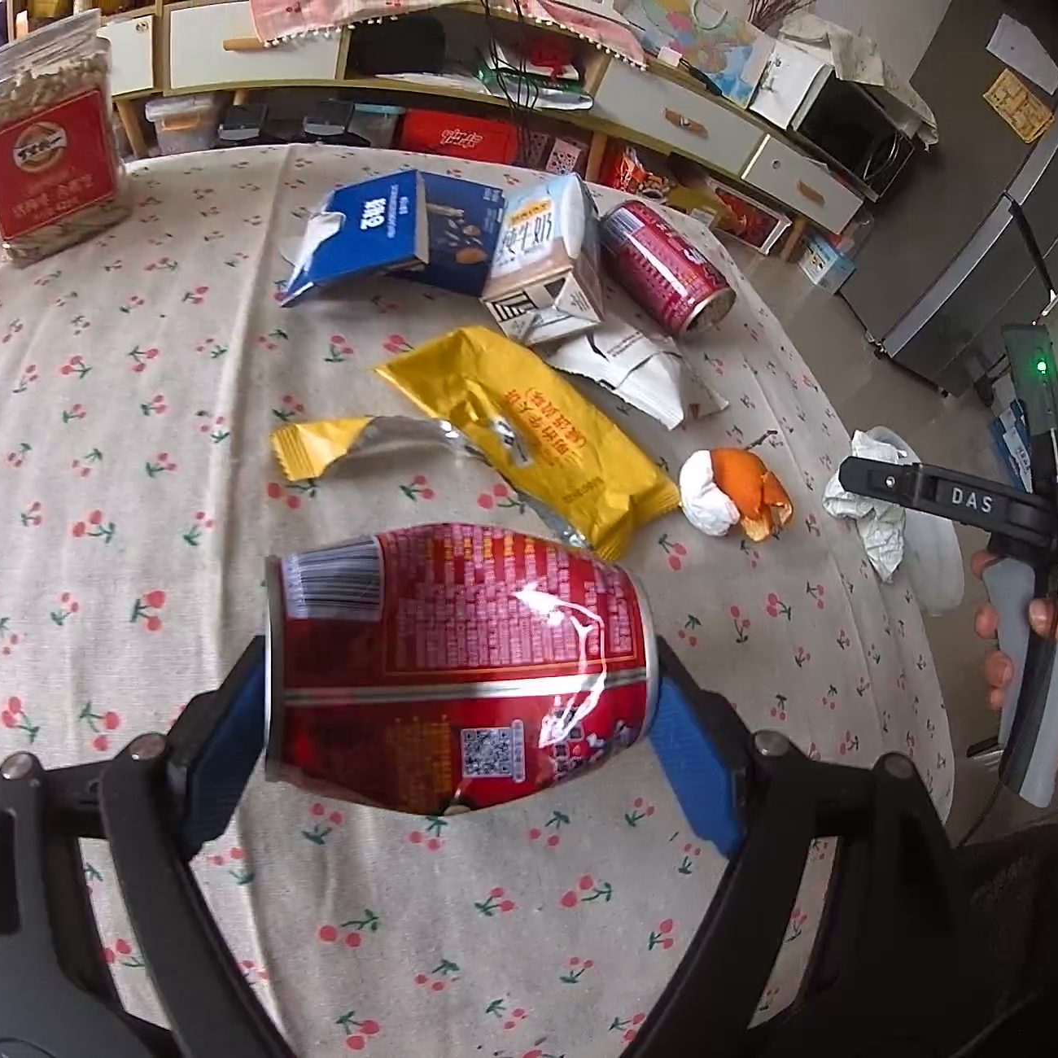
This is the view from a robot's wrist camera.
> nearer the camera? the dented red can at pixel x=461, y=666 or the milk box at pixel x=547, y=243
dented red can
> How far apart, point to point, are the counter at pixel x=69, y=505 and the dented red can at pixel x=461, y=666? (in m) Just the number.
0.158
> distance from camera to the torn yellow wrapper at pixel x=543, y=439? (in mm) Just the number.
199
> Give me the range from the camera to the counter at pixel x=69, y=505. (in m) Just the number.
0.145
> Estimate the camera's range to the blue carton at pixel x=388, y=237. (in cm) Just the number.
18.8
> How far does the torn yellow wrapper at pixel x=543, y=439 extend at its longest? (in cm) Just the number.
11.8
